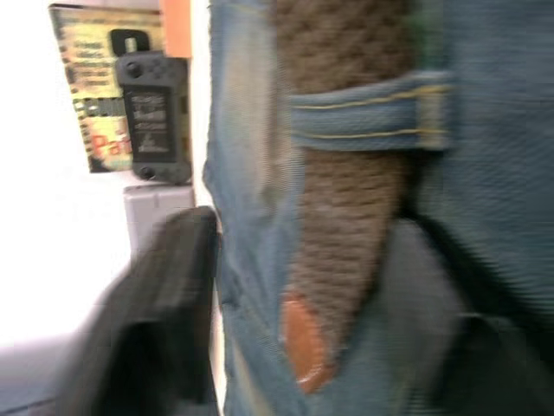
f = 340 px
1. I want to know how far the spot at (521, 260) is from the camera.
6.9 cm.
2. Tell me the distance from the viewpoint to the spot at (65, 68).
50.7 cm.
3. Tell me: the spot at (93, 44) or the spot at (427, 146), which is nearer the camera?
The spot at (427, 146).
